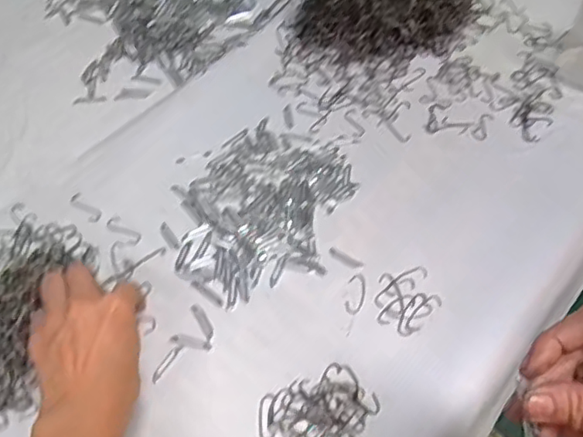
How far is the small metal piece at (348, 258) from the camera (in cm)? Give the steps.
Opposite edges: (329, 249), (361, 267)
True size ≈ 3.2 cm
Size in the image = √((361 - 329)² + (267 - 249)²) = 37 px
Focal length ≈ 620 px
Distance from the camera = focal length × true size / size in the image = 620 × 3.2 / 37 = 53.6 cm
